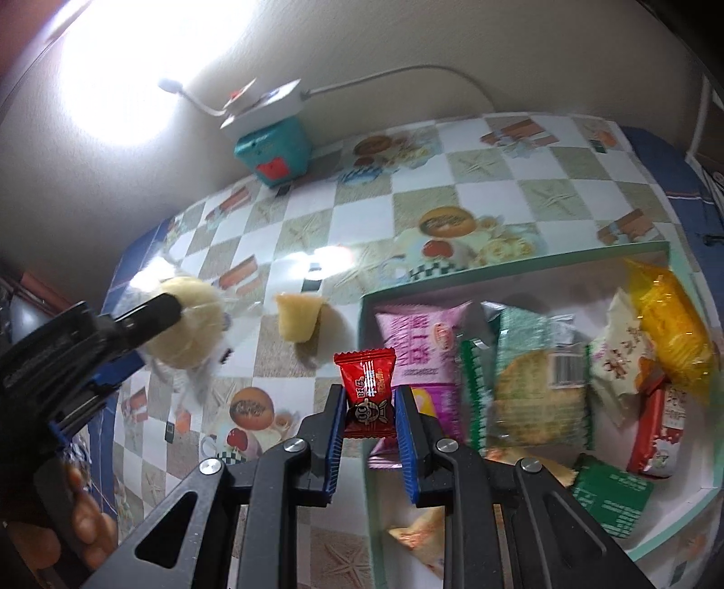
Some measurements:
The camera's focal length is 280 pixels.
> Estimate how far from the lens the surface at <577, 317> is. Give it in mm. No need to be exact.
167
> What's the depth of the surface at <245, 300> in this frame in mm? No need to be exact.
277
> How far away does the surface at <220, 385> sit from the point where this was shot in mm? No need to be exact.
245
> Estimate the distance between the camera and the surface at <403, 498>. Give it in mm. No need to be exact.
159
> Depth to the surface at <336, 537>, please. Give it in mm. No need to be exact.
160
> Which is more close to camera, the surface at <402, 196> or the surface at <430, 539>?
surface at <430, 539>
